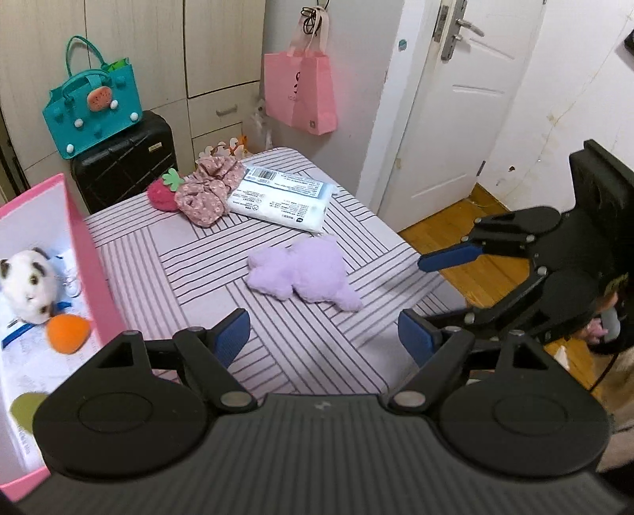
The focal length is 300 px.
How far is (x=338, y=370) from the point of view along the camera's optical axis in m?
0.26

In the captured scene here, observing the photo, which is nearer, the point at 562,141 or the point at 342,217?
the point at 342,217

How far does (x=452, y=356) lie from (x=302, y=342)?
0.701 feet

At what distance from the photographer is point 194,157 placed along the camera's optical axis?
1.18 meters

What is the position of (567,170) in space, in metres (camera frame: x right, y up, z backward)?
(1.253, 0.374, -1.080)

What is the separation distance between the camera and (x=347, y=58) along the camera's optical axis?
764mm

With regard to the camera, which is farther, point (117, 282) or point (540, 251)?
point (117, 282)

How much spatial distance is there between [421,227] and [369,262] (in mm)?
1141

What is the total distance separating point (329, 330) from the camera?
29.1 cm

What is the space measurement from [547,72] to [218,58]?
151.3 centimetres

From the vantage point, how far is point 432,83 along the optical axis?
0.76 meters

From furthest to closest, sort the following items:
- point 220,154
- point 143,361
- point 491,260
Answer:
point 491,260, point 220,154, point 143,361

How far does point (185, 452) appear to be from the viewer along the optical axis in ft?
0.13

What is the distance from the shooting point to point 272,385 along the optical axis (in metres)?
0.24

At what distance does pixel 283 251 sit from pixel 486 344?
0.801ft

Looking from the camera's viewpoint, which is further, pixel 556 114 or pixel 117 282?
pixel 556 114

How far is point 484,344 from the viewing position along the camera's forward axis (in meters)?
0.09

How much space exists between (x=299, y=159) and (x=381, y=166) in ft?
1.81

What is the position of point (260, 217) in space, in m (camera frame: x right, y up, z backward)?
(-0.077, 0.035, -0.373)

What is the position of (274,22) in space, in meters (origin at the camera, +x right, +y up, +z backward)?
(-0.184, 0.888, -0.933)

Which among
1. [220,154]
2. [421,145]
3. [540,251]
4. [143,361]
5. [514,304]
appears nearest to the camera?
[143,361]

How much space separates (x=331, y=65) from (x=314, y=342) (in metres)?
0.85

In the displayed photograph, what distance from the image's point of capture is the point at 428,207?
1.38 m
